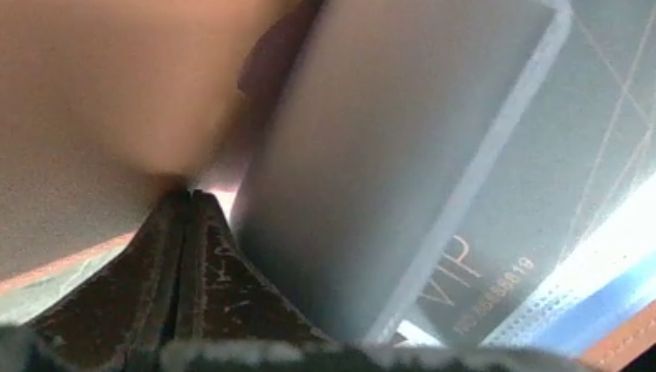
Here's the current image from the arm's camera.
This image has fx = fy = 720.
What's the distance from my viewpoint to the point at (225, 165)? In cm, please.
13.5 centimetres

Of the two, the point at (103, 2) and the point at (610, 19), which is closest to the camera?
the point at (103, 2)

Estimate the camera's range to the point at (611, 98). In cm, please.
11.0 centimetres

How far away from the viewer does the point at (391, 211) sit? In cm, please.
10.7 centimetres

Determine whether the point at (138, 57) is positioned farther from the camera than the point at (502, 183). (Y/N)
N

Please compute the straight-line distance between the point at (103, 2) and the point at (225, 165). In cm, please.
5.6 centimetres

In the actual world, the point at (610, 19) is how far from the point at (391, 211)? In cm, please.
4.0 centimetres

